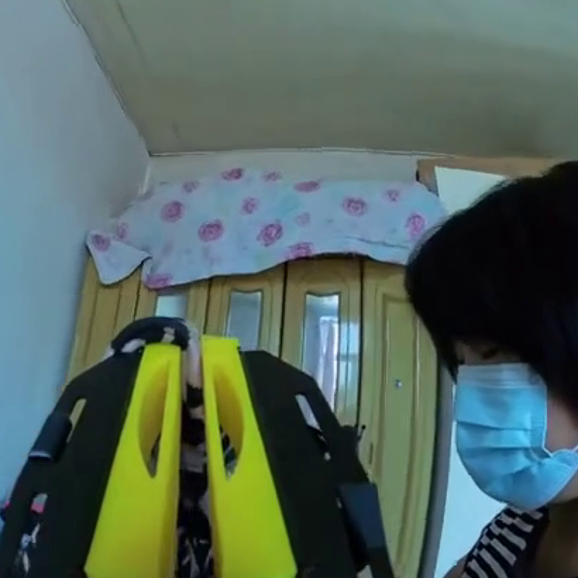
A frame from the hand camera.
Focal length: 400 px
Prompt: How far into the scene is the spot at (267, 334), counting from the camera? [meters]
Response: The camera sees the spot at (267, 334) at a depth of 2.20 meters.

Prompt: What distance separates the spot at (379, 103) from the camera? [meters]
Response: Along the camera's viewing axis, the spot at (379, 103) is 2.85 meters out.

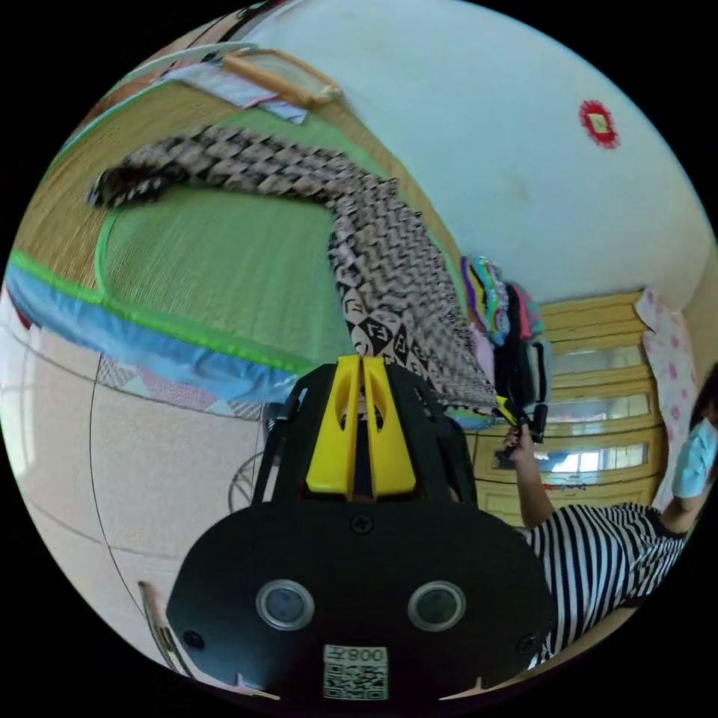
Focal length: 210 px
Prompt: How far into the scene is the spot at (244, 501), counting from the camera? [meters]
Response: The camera sees the spot at (244, 501) at a depth of 0.64 meters.

Prompt: What distance separates the spot at (206, 455) from the camera? [meters]
Response: Along the camera's viewing axis, the spot at (206, 455) is 0.58 meters out.

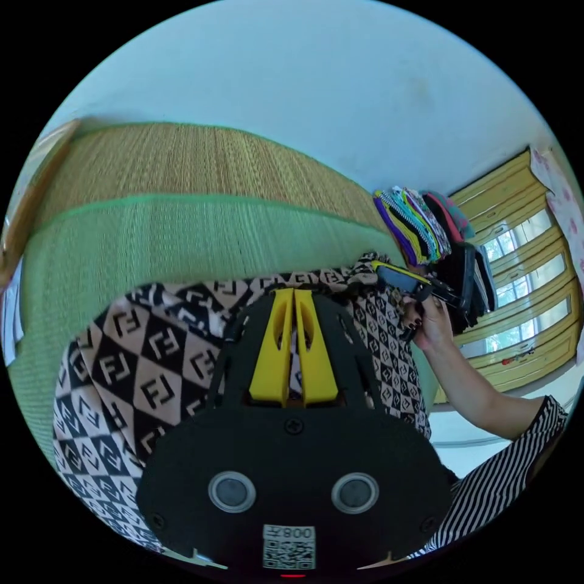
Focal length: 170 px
Prompt: How far into the scene is the spot at (324, 361), counting from the camera? [meters]
Response: The camera sees the spot at (324, 361) at a depth of 0.07 meters.

Prompt: What distance separates the spot at (253, 334) from the camera? [meters]
Response: Along the camera's viewing axis, the spot at (253, 334) is 0.09 meters out.

